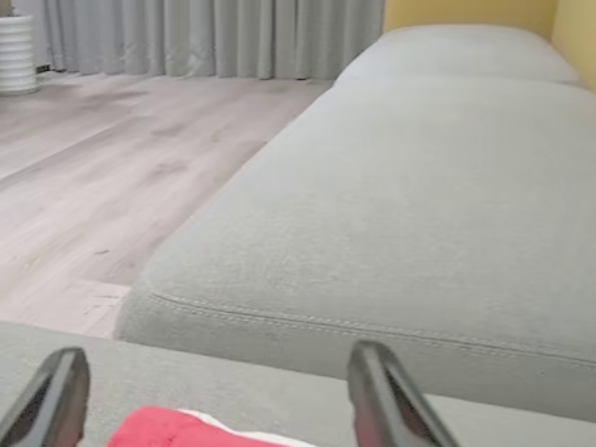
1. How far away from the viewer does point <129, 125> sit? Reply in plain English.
Looks like 2.65 metres.
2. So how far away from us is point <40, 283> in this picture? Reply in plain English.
Somewhere near 1.29 metres.
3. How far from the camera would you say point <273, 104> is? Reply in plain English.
About 3.03 metres from the camera.
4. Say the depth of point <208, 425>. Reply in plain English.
The depth is 0.22 metres.
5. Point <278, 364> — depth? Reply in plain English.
0.50 metres, roughly.
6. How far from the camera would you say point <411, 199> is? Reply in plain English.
I'd estimate 0.67 metres.
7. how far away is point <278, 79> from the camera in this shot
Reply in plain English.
Estimated at 3.66 metres.
